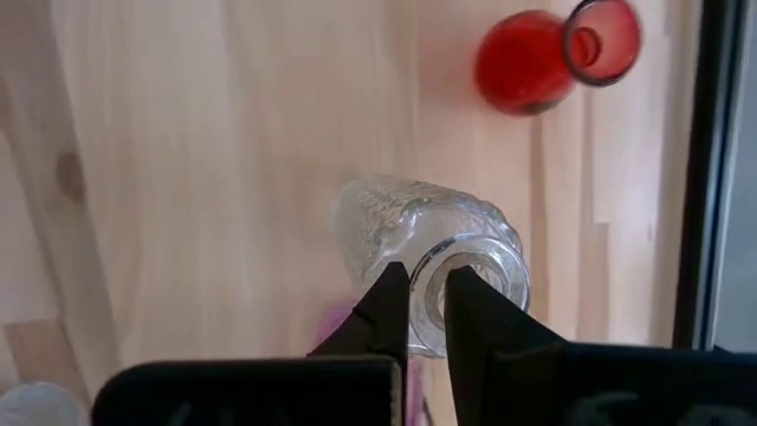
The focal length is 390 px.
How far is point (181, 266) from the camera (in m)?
0.238
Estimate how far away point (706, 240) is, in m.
0.328
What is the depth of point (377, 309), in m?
0.075
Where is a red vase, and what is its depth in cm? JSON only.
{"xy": [545, 52], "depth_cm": 21.2}
